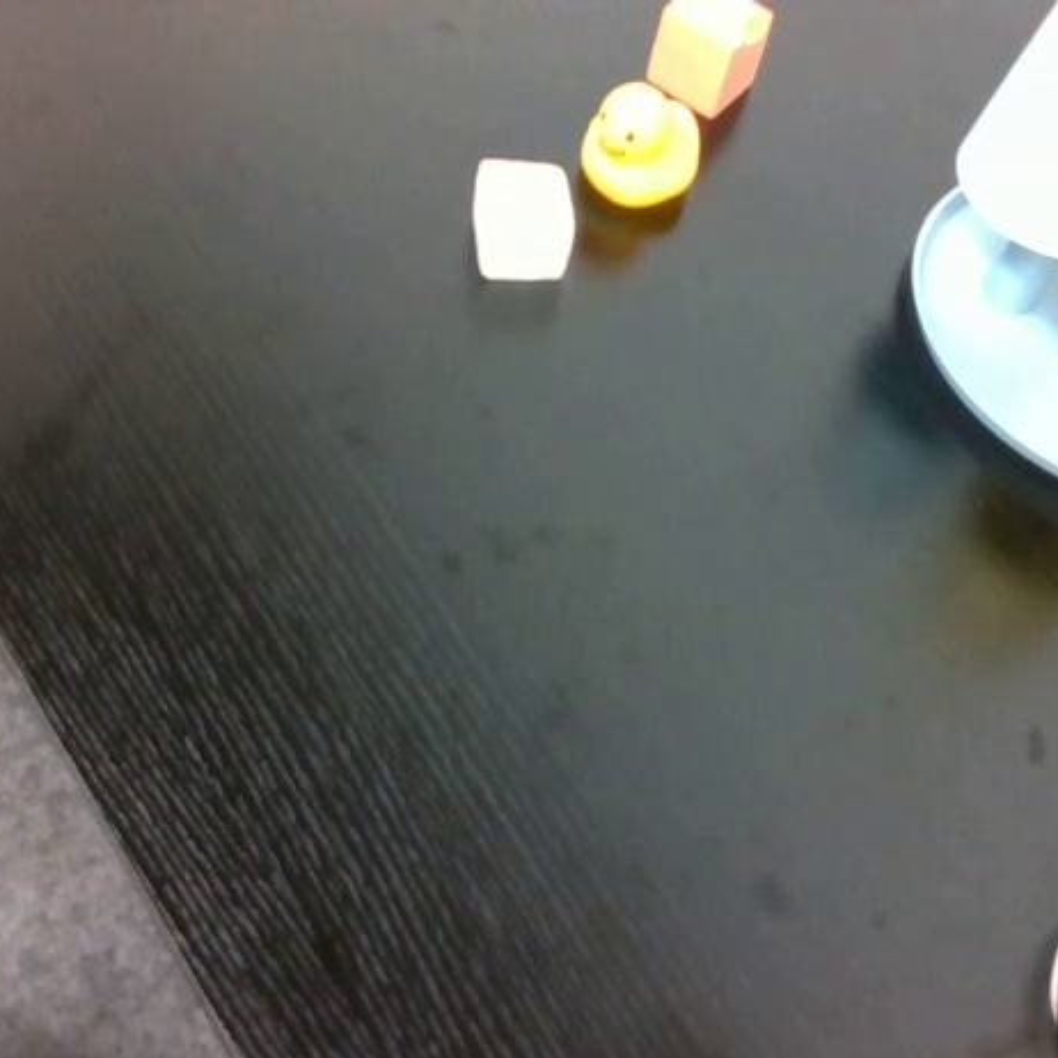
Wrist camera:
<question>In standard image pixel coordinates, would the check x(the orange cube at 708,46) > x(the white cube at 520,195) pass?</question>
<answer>Yes</answer>
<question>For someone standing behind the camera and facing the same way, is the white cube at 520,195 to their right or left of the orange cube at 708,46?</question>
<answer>Left</answer>
